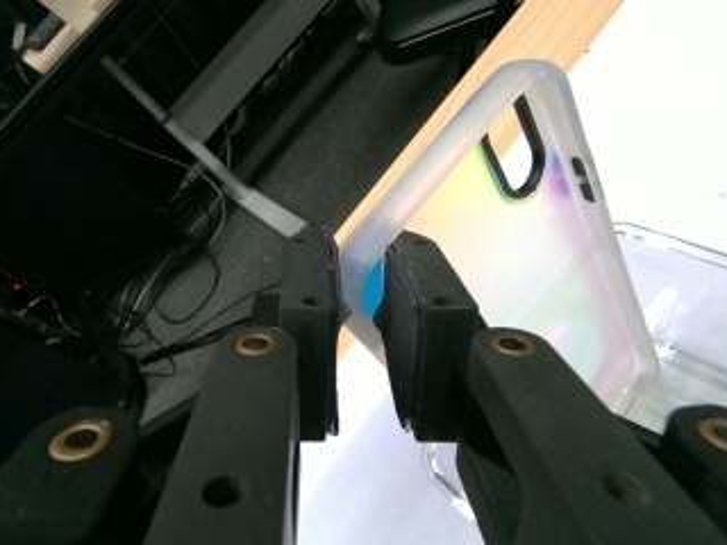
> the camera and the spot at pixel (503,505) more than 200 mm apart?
No.
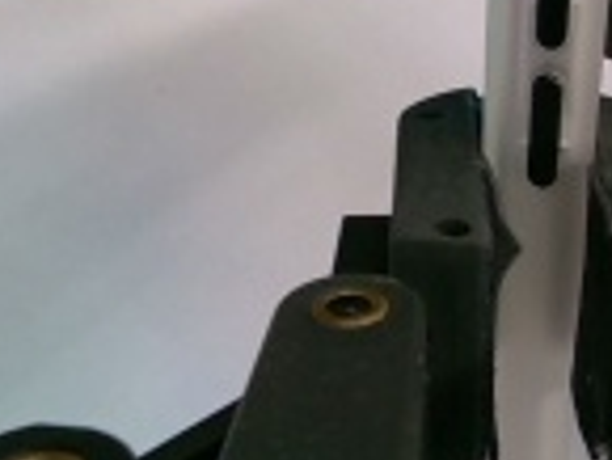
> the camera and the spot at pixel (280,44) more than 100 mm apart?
Yes.
